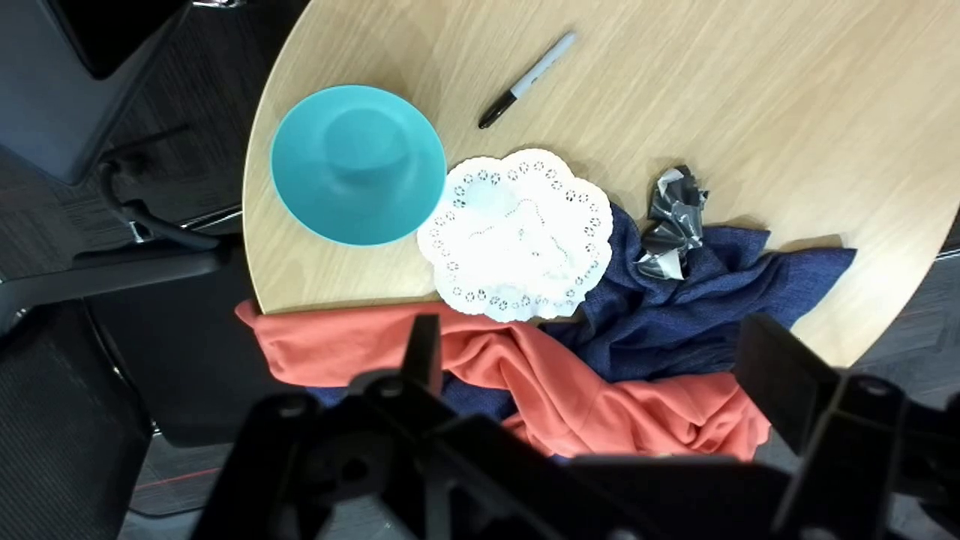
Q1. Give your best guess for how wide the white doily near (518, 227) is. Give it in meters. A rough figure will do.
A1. 0.23m.

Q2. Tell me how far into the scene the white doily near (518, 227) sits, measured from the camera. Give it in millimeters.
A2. 657mm.

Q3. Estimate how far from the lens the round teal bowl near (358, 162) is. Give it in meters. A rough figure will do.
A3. 0.60m.

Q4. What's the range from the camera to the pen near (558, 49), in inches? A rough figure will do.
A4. 22in.

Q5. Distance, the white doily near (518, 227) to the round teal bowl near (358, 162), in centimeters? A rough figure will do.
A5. 20cm.

